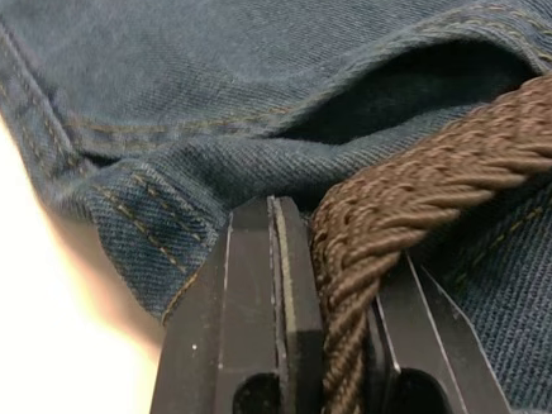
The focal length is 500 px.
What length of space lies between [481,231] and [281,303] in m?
0.044

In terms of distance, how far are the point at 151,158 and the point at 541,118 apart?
0.246 ft

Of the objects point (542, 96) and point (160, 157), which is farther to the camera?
point (160, 157)

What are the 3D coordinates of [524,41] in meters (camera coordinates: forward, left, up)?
(0.092, -0.048, 0.032)

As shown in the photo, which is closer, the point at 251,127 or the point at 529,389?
the point at 529,389

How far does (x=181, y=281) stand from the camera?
0.098 meters

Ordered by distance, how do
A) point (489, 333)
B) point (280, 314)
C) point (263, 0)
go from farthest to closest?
point (263, 0)
point (489, 333)
point (280, 314)

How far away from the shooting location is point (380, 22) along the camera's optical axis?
11.8cm

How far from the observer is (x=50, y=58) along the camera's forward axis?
0.446ft

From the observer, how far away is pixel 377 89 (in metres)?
0.103

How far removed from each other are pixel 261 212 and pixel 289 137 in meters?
0.031

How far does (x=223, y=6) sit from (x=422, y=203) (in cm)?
9.0

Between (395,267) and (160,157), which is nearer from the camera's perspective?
(395,267)

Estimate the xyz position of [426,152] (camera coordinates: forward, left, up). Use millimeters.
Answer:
(75, -23, 8)

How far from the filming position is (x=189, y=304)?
0.063 meters

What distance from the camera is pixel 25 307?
10.8cm

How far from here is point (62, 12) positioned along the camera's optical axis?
146mm

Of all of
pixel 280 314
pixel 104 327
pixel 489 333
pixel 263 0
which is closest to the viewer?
pixel 280 314

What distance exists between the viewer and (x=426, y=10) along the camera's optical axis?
11.8 cm

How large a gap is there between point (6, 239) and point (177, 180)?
0.154ft

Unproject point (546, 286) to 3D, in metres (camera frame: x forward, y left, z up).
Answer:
(0.083, -0.046, -0.014)

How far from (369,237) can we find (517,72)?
0.182 ft

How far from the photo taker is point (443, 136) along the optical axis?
0.255 ft
